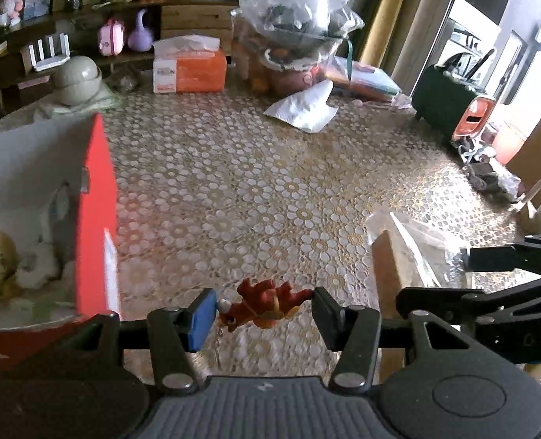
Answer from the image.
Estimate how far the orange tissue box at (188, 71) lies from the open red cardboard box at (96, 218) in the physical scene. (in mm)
About 356mm.
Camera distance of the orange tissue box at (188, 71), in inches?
About 17.7in.
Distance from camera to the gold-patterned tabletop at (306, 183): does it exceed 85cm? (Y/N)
N.
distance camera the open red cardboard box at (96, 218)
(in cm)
About 20.1cm.
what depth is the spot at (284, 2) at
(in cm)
About 37.5cm.
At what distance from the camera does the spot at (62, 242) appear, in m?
About 0.206m.
